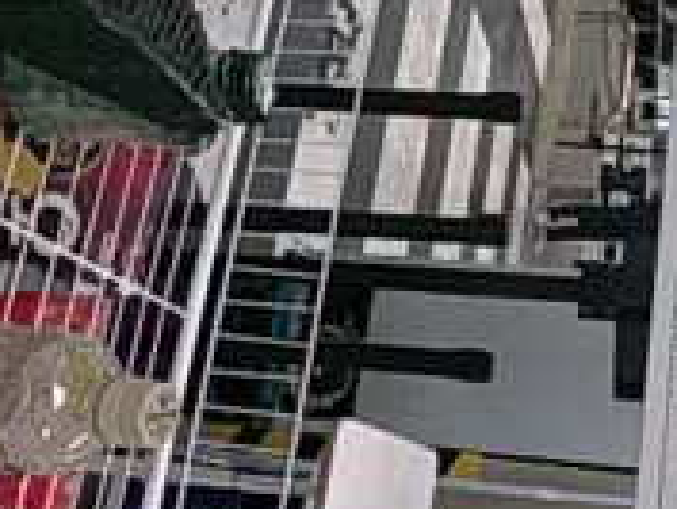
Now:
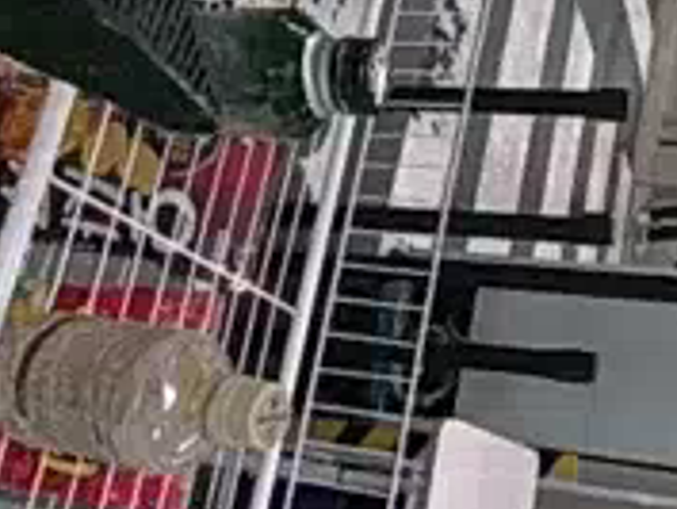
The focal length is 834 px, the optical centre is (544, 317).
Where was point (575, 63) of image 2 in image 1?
[472, 65]
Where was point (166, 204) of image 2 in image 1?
[49, 208]
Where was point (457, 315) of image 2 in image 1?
[354, 317]
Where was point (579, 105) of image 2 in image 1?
[473, 108]
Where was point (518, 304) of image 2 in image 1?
[414, 305]
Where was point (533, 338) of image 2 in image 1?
[430, 338]
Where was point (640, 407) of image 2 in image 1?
[538, 404]
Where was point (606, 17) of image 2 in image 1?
[502, 18]
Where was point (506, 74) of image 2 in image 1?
[402, 76]
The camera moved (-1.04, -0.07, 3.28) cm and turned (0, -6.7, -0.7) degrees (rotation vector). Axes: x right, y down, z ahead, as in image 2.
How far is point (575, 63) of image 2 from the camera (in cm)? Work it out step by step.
In image 1: (472, 65)
Lens distortion: small
Corrected for the turn = (472, 65) rotated by (0, 6.7, 0.7) degrees = (573, 65)
Parallax in x = 573 - 575 = -2 px, too small to triangulate
Estimated depth: about 481.5 cm
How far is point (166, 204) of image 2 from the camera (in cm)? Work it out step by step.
In image 1: (49, 208)
Lens distortion: small
Corrected for the turn = (49, 208) rotated by (0, 6.7, 0.7) degrees = (174, 209)
Parallax in x = 174 - 166 = 8 px, too small to triangulate
Estimated depth: about 62.7 cm
